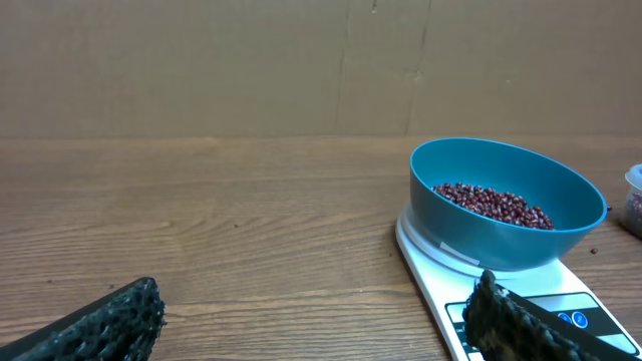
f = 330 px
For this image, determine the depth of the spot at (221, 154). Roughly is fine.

539 millimetres

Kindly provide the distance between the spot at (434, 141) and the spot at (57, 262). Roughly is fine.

411 millimetres

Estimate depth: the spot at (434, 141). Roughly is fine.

366 millimetres

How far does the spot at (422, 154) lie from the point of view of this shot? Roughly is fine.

357 millimetres

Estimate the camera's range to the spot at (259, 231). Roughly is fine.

378 millimetres

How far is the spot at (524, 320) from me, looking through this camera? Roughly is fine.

74 millimetres

